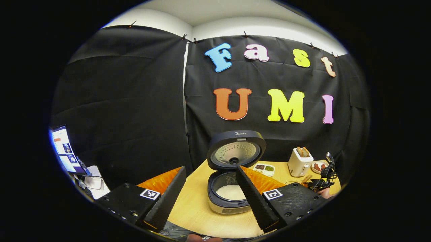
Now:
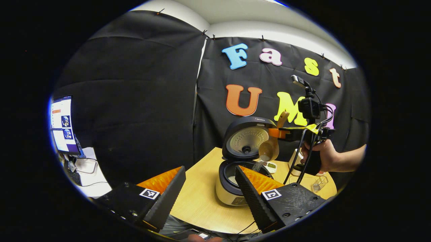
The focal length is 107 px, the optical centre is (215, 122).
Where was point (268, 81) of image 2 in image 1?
[257, 80]
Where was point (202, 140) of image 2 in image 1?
[198, 148]
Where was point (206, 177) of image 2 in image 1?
[200, 187]
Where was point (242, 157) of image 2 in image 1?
[231, 168]
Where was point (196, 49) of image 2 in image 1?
[177, 56]
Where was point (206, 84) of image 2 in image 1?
[194, 91]
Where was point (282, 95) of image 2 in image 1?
[274, 92]
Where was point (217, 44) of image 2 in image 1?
[199, 48]
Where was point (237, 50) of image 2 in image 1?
[220, 51]
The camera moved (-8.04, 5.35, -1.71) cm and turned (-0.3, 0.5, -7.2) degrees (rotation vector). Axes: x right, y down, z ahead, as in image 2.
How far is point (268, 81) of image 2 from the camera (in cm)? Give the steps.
Match in image 1: (257, 80)
Lens distortion: too large to triangulate
Estimated depth ≈ 79.5 cm
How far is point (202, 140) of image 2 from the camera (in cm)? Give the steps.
Match in image 1: (198, 148)
Lens distortion: too large to triangulate
Estimated depth ≈ 103.5 cm
